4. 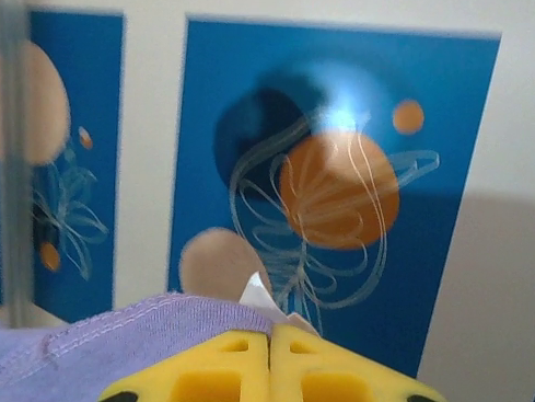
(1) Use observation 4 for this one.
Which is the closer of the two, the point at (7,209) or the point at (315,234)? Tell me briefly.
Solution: That would be the point at (315,234).
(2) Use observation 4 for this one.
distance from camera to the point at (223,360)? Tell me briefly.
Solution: I'd say 7.5 centimetres.
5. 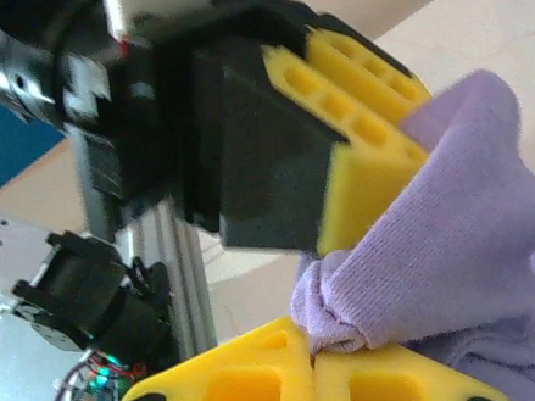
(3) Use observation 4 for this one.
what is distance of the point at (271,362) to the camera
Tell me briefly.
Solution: About 7.5 centimetres.
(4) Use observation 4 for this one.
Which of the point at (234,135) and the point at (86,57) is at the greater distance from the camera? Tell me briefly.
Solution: Farther: the point at (86,57)
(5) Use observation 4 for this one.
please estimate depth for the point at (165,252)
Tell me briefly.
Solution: About 72.2 centimetres from the camera.
